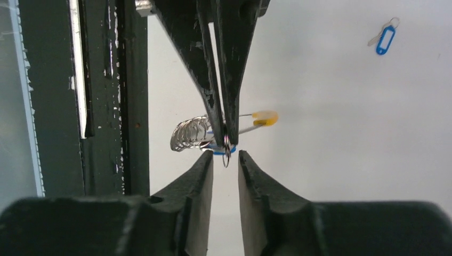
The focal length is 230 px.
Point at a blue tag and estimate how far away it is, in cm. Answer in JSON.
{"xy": [388, 34], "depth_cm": 39.4}
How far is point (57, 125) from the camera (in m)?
0.336
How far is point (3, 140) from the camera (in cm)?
32.9
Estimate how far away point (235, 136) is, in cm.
13.7
